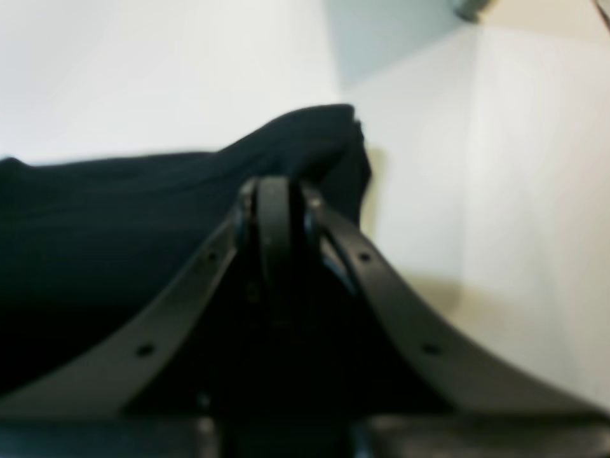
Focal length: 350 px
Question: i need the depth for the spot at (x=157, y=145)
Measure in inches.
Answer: Close to 9.3 in.

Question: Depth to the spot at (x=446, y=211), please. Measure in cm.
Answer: Estimated at 26.4 cm.

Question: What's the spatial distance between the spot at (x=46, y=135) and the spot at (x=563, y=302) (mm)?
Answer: It's about 379 mm.

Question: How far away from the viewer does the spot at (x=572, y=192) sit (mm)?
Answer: About 294 mm.

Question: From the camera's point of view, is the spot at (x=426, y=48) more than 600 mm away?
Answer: No

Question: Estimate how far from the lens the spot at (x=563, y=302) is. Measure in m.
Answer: About 0.260 m from the camera.

